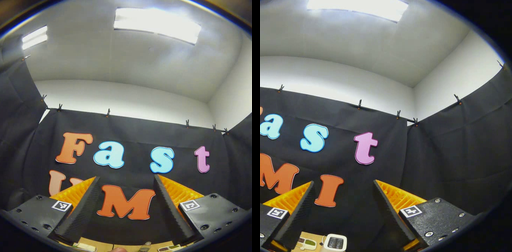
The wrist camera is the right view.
The spot at pixel (x=417, y=63) has a depth from the camera of 6.8 ft.
The spot at pixel (x=261, y=77) has a depth from the camera of 4.1 ft.
The spot at pixel (x=319, y=75) has a depth from the camera of 6.1 ft.
The spot at pixel (x=282, y=66) has a depth from the camera of 5.0 ft.
The spot at pixel (x=313, y=209) has a depth from the camera of 1.7 ft.
The spot at pixel (x=410, y=93) has a depth from the camera of 9.0 ft.
The distance between the lens and the spot at pixel (x=401, y=77) is 8.2 ft.
